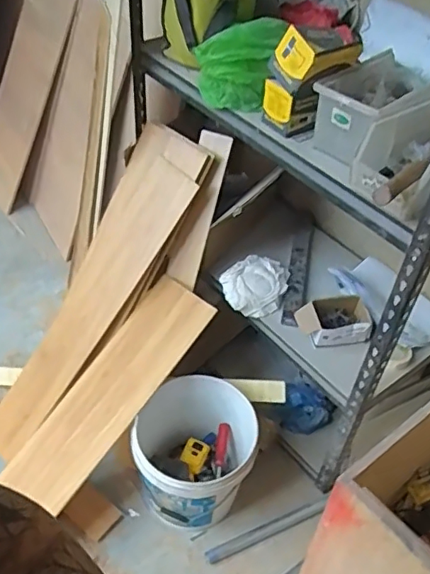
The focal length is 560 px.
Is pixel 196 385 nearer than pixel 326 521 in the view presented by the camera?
No

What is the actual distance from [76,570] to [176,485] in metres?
0.935

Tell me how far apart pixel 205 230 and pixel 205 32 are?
0.455 meters

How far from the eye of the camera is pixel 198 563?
139.5 cm

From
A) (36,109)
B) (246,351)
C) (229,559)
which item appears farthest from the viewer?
(36,109)

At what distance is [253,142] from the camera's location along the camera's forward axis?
1202mm

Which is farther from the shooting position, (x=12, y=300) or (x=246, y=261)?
(x=12, y=300)

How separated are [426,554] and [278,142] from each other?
798 mm

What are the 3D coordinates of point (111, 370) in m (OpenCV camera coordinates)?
(-0.264, 0.215, 1.416)

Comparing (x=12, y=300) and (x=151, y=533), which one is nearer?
(x=151, y=533)

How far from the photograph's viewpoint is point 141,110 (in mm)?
1570

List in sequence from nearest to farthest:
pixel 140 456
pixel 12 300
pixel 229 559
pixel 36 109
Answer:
1. pixel 140 456
2. pixel 229 559
3. pixel 12 300
4. pixel 36 109

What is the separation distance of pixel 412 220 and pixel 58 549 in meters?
0.776

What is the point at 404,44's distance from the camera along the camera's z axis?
1236mm

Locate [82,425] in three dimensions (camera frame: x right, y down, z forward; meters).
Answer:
(-0.325, 0.340, 1.355)

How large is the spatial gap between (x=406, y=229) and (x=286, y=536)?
2.978 feet

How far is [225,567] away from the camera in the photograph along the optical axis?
1.386 m

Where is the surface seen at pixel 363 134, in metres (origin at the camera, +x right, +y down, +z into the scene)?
(0.253, -0.258, 0.961)

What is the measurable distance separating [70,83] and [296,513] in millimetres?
1832

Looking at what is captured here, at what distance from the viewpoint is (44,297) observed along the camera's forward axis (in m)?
2.075

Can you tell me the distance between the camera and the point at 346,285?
1.480 m

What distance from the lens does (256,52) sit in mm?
1126

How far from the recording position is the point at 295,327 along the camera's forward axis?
1417mm
